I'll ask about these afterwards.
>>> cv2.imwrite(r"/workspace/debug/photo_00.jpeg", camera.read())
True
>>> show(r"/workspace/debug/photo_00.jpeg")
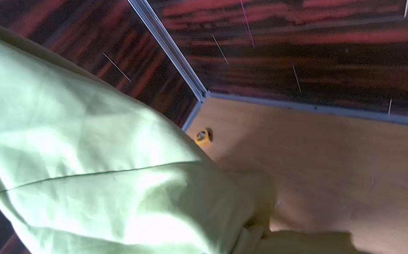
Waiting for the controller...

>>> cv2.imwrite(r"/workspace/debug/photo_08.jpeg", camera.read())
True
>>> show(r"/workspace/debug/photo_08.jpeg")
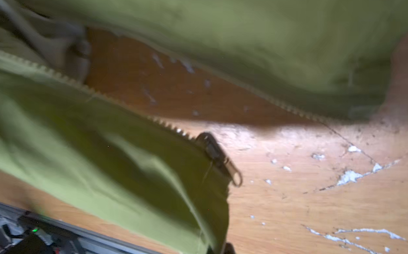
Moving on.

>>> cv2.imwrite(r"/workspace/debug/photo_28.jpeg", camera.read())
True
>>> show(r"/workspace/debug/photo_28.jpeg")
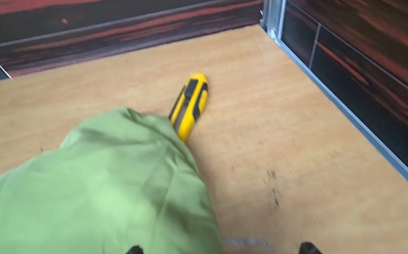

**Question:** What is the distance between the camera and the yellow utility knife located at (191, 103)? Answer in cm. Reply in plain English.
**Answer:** The depth is 26.8 centimetres.

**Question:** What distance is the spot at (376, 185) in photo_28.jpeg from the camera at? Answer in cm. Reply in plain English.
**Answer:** It's about 19.1 centimetres away.

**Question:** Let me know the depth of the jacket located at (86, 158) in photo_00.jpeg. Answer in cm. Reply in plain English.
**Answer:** That's 14.8 centimetres.

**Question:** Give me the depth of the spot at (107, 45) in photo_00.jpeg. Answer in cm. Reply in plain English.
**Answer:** Depth: 70.2 centimetres.

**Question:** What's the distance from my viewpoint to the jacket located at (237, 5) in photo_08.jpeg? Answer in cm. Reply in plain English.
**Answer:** The camera is 10.7 centimetres from the jacket located at (237, 5) in photo_08.jpeg.

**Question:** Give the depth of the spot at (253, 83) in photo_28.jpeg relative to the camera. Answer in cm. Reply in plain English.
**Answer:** The spot at (253, 83) in photo_28.jpeg sits about 31.0 centimetres away.

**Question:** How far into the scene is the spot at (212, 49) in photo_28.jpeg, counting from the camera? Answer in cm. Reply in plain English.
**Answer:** 38.6 centimetres.

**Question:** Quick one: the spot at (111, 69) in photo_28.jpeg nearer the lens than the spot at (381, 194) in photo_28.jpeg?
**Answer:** No.

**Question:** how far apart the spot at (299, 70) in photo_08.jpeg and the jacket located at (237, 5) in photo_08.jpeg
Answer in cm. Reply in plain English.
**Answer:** approx 4.3 centimetres

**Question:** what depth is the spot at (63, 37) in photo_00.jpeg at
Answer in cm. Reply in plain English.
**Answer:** Depth: 61.8 centimetres.

